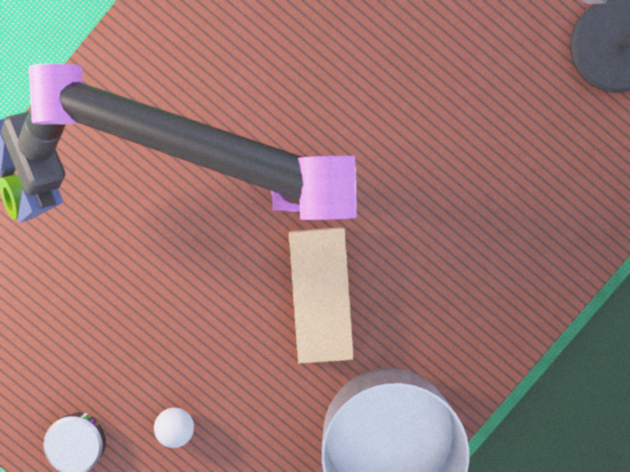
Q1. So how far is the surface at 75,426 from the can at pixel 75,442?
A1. 0.02 m

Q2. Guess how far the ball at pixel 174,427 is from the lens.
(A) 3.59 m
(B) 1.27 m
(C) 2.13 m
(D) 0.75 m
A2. B

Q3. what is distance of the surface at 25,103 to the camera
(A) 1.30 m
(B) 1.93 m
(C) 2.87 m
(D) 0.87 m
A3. B

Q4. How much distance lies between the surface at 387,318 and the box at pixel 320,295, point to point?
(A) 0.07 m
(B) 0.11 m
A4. B

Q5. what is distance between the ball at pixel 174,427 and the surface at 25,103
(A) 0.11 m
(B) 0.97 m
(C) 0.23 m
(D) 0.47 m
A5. B

